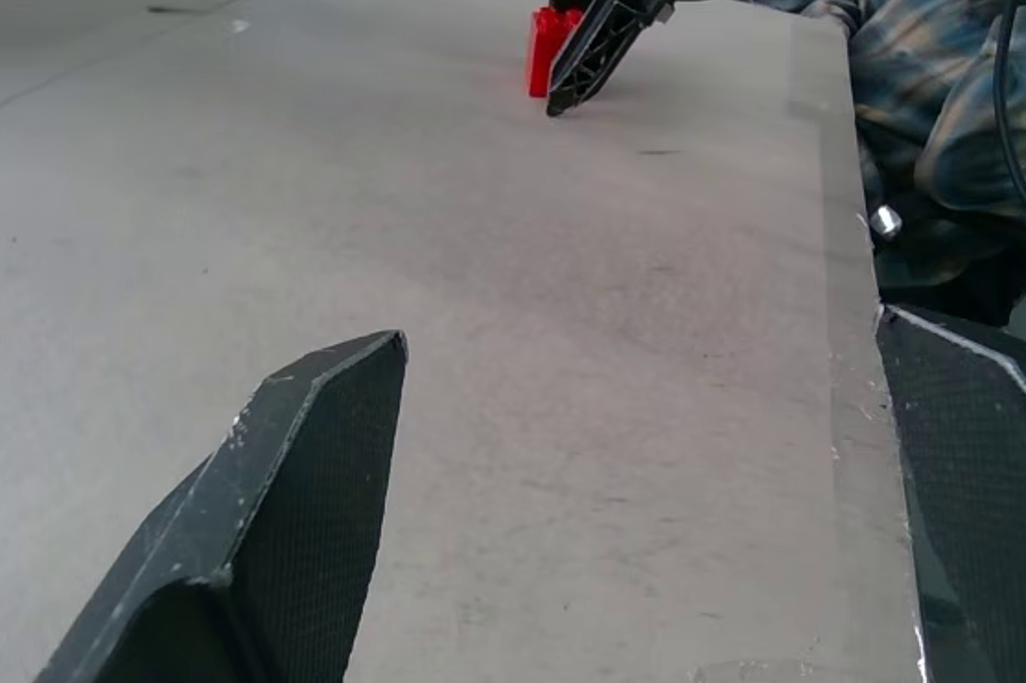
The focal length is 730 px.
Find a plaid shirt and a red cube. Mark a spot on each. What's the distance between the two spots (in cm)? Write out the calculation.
Plaid shirt: pixel (964, 87), depth ≈ 70.8 cm
Red cube: pixel (546, 48), depth ≈ 37.0 cm
Offset across the image ≈ 40.5 cm
Depth offset = 70.8 - 37.0 = 33.8 cm
Straight-line distance = sqrt(offset across the image^2 + depth offset^2) = sqrt(40.5^2 + 33.8^2) = 52.8 cm
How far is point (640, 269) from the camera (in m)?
0.279
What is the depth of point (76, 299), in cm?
22.2
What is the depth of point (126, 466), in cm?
18.0
